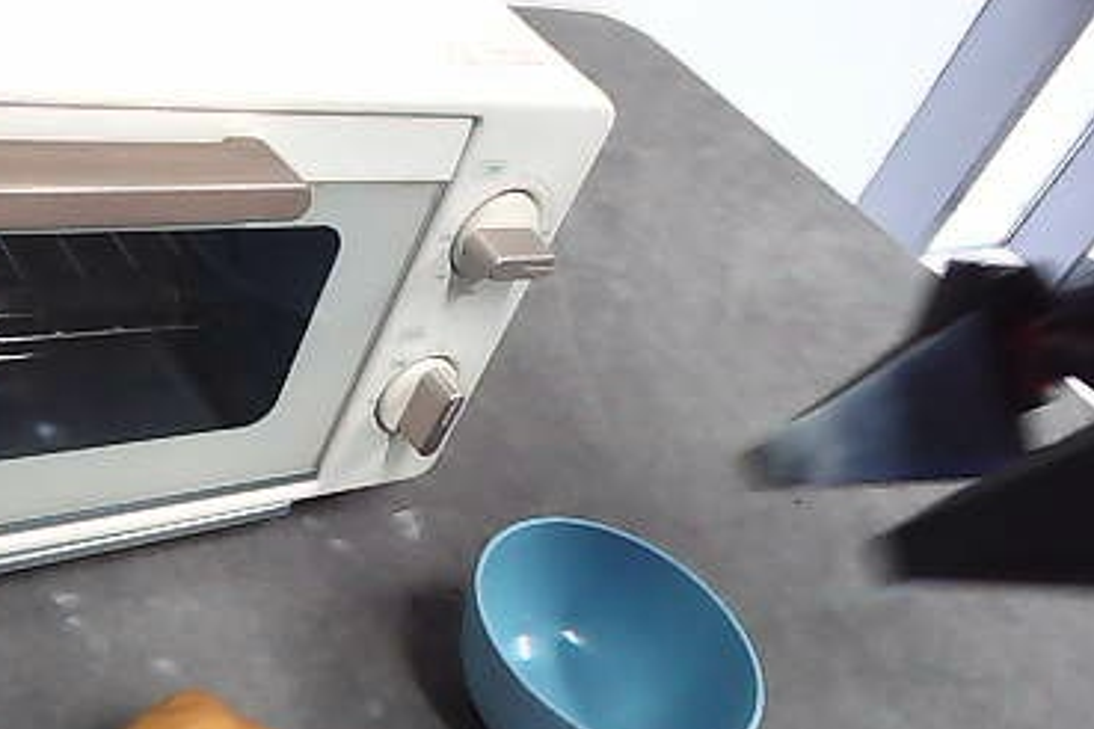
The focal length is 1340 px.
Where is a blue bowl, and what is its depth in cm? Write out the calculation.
Pixel: (615, 674)
Endpoints: (463, 656), (754, 656)
Span in pixels = 754 - 463 = 291 px
Real span: about 11.8 cm
Distance = focal length * real span / span in pixels = 1340 * 11.8 / 291 = 54.3 cm
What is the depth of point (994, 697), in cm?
67.0
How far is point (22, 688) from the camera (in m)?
0.468
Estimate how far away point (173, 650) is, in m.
0.506
